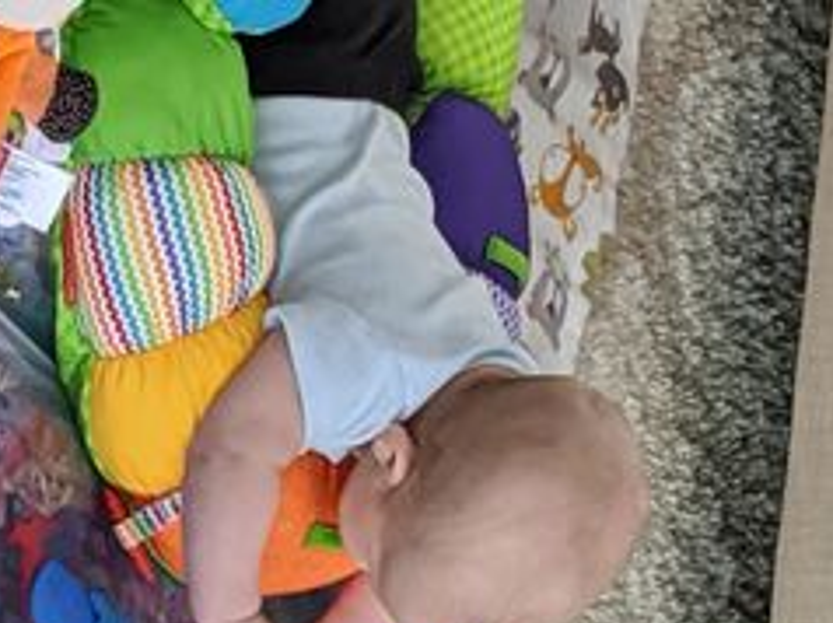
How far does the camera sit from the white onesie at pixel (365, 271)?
roughly 1.74 m
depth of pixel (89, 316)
roughly 1.74 m
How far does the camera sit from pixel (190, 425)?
roughly 1.74 m
